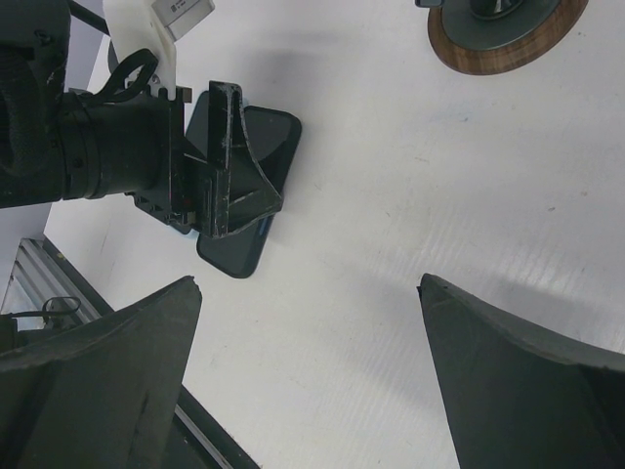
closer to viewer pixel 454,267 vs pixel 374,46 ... pixel 454,267
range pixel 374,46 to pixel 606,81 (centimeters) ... 15.6
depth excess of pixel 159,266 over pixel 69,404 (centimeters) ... 34.9
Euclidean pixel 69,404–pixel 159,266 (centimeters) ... 37.1
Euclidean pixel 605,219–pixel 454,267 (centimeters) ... 8.0
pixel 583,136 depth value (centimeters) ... 20.4
